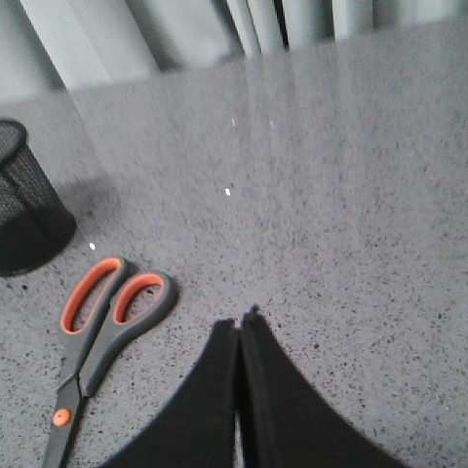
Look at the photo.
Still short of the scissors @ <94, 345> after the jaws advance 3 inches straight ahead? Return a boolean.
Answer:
True
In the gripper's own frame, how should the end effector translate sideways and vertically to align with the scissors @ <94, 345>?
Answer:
Move the gripper 0.092 metres to the left and 0.108 metres down.
